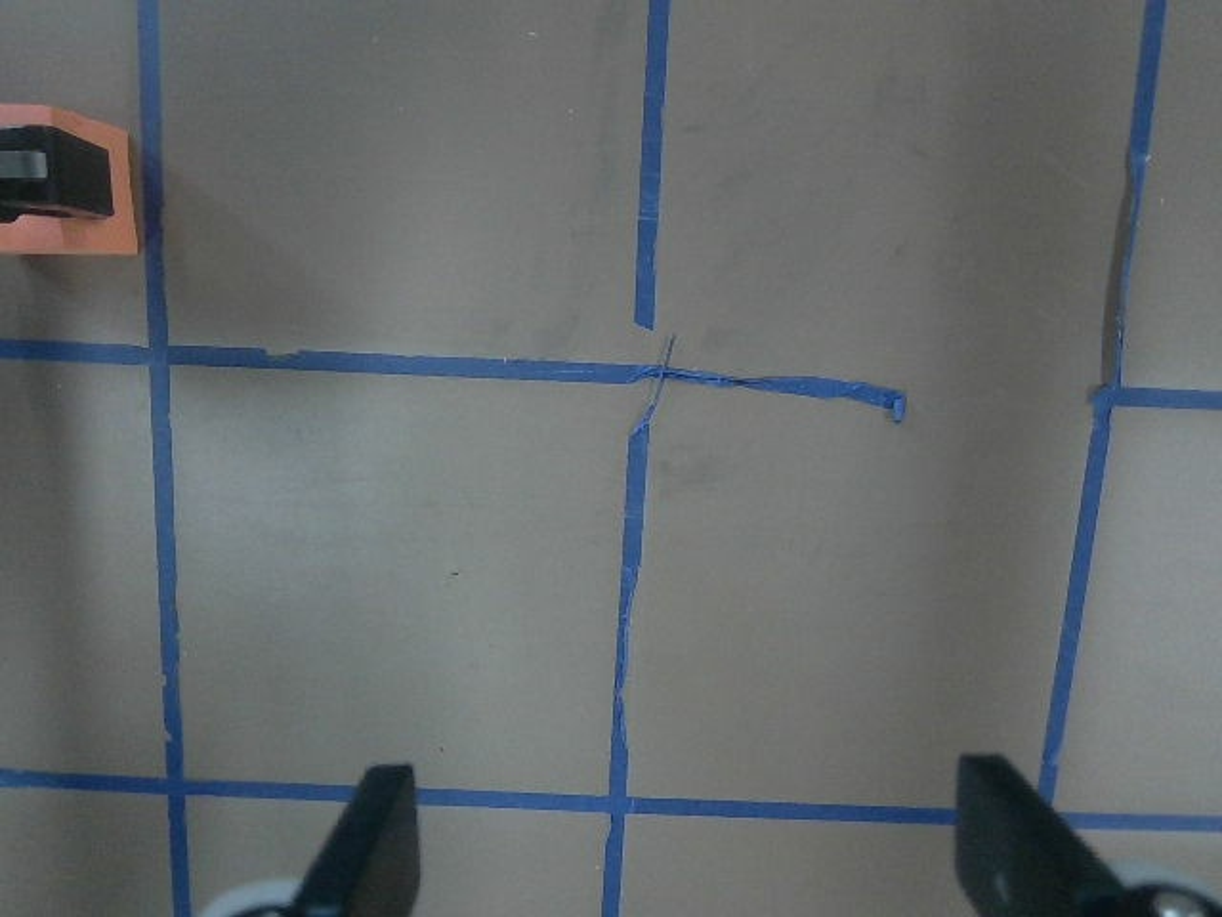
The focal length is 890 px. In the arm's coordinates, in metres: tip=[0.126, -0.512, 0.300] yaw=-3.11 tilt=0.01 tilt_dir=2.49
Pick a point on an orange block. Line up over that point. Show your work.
Orange block: pixel (31, 234)
Going straight down, the gripper lands at: (636, 507)
Error right in the image ≈ -0.269 m
Error up in the image ≈ 0.138 m
Image right, in the arm's axes = (cos(yaw), sin(yaw)) = (cos(-3.11), sin(-3.11)) = (-1.000, -0.032)
Image up, in the arm's axes = (-sin(yaw), cos(yaw)) = (0.032, -1.000)
Move = error right * image right + error up * image up = -0.269 * (-1.000, -0.032) + 0.138 * (0.032, -1.000) = (0.273, -0.129) m
New position = tip + move = (0.126, -0.512) + (0.273, -0.129) = (0.399, -0.641) m
Length of the move = sqrt(0.273^2 + (-0.129)^2) = 0.302 m
Lined up before the move (within 0.02 m)? 0.302 >= 0.02, so no
